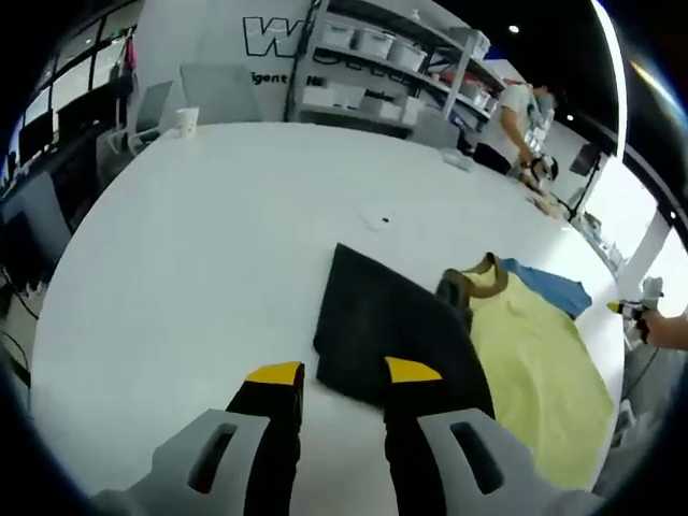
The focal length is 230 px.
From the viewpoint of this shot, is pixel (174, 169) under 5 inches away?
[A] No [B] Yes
A

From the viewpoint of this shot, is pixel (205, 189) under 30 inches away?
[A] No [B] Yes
B

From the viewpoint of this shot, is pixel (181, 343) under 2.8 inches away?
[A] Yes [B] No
B

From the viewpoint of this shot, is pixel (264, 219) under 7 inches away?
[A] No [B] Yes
A

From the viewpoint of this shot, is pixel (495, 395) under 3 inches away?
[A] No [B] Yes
A

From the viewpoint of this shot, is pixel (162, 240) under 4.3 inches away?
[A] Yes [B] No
B

